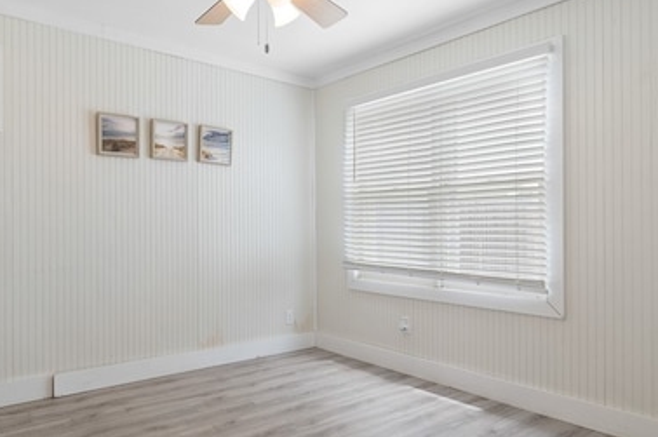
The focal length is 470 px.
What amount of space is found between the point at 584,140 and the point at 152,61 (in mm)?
3155

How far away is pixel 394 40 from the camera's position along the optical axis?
399 cm

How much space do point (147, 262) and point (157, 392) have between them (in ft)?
3.33

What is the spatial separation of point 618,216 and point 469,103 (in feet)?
4.18

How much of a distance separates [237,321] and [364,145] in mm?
1983

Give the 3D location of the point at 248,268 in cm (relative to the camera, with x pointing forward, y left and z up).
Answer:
(434, 77, -47)

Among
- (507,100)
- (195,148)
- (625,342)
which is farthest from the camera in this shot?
(195,148)

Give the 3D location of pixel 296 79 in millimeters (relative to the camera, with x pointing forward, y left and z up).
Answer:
(4767, 340, 1377)

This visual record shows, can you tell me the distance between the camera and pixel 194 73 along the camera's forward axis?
13.2 ft

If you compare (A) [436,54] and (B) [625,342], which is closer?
(B) [625,342]

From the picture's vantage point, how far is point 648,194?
2.77m

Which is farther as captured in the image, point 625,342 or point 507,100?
point 507,100

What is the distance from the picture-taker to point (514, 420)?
2.99m

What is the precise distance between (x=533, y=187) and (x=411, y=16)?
4.89 ft

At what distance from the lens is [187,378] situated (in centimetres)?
365

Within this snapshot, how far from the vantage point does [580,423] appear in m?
2.93

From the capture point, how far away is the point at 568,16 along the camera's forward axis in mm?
3115

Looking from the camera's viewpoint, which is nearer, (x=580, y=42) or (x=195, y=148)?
(x=580, y=42)

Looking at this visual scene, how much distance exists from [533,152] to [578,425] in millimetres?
1719

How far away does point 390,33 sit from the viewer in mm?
3846

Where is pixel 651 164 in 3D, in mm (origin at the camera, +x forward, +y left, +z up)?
(2763, -1763, 290)

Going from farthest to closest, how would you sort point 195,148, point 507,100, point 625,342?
point 195,148 > point 507,100 > point 625,342

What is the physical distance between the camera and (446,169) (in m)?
3.73
